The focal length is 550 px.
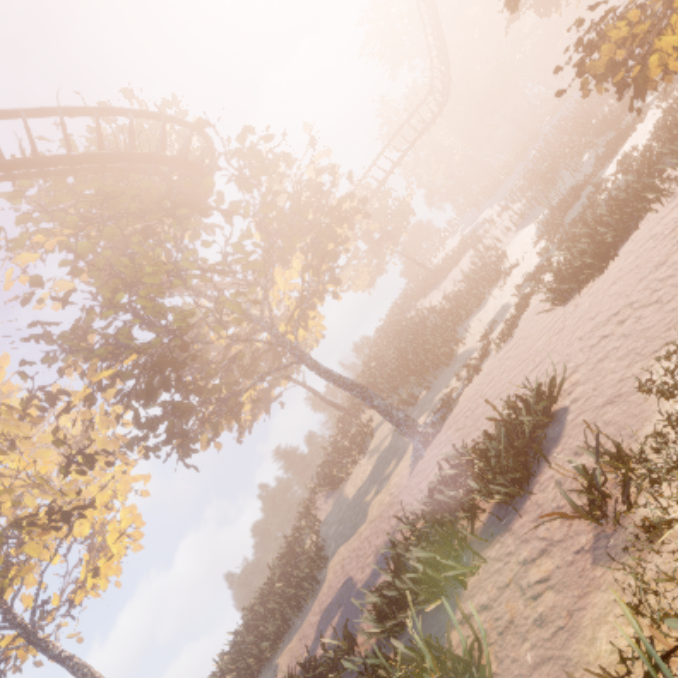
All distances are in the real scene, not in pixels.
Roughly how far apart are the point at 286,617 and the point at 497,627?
18.5 m

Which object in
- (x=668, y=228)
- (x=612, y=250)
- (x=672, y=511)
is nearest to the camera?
(x=672, y=511)

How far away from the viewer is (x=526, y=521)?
896 cm

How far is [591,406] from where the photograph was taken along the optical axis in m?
9.89

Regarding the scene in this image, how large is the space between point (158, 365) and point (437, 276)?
2888cm

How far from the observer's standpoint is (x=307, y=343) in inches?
1528

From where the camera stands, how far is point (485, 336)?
24345 mm

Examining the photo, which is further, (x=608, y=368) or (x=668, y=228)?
(x=668, y=228)

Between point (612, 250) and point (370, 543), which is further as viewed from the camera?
point (370, 543)

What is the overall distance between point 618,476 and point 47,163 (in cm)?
1790

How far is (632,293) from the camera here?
11887mm

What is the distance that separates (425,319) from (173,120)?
24.2 meters

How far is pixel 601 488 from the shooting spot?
25.1 feet

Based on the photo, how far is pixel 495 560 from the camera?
9009mm

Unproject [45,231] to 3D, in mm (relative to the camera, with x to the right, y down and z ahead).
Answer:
(-10312, -3775, 21128)

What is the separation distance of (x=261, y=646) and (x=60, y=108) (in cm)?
2048

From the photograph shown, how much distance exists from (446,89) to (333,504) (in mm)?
30159

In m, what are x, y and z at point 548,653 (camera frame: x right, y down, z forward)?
(2.58, 3.85, 6.30)

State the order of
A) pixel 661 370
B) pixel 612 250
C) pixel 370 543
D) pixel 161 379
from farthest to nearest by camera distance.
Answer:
1. pixel 161 379
2. pixel 370 543
3. pixel 612 250
4. pixel 661 370

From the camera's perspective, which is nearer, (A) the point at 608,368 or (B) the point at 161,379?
(A) the point at 608,368

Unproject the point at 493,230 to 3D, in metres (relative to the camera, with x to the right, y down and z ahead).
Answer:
(11.73, -8.05, 40.04)

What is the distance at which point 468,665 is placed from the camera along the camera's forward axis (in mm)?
6672

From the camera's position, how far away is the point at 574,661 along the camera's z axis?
5.85 metres
